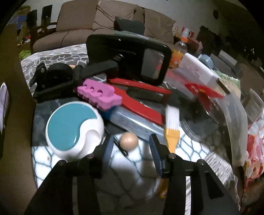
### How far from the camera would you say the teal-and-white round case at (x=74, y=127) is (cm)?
10.4

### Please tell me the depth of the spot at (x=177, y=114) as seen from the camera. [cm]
13.9

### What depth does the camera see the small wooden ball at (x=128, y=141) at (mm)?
118

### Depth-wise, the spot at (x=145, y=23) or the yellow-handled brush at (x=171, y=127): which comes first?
yellow-handled brush at (x=171, y=127)

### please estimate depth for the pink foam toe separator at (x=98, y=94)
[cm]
11.9

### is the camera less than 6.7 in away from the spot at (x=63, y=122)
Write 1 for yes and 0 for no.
1

